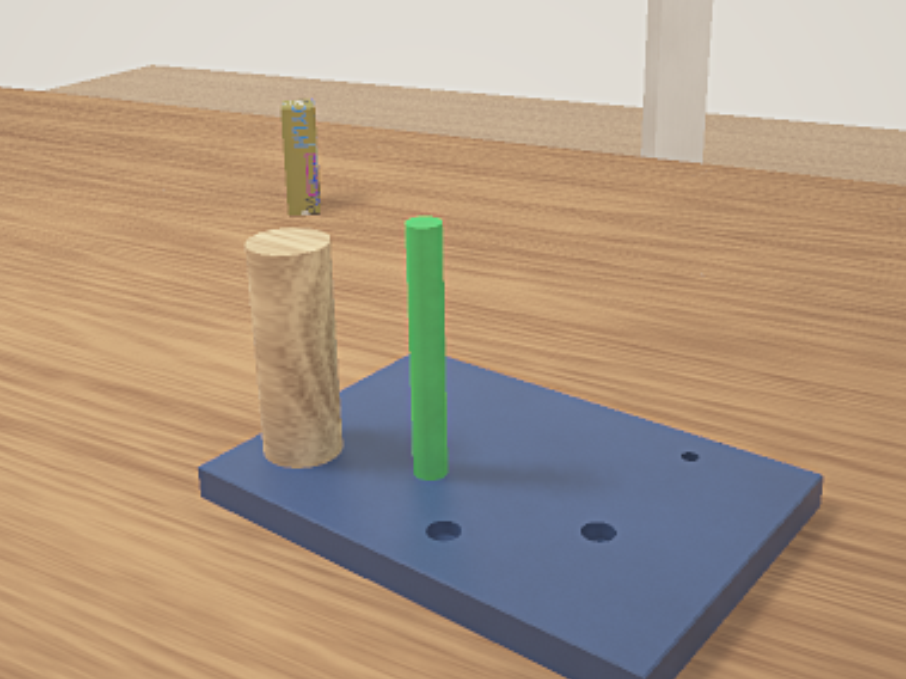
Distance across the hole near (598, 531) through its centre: 0.008m
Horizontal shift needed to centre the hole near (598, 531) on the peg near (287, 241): 0.086m
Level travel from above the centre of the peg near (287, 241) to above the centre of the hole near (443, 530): 0.056m
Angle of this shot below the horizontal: 24 deg
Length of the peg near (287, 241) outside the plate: 0.060m
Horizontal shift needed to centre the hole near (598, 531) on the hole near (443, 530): 0.037m
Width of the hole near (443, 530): 0.009m
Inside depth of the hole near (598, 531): 0.005m
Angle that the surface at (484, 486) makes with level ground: 0 deg
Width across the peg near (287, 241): 0.022m
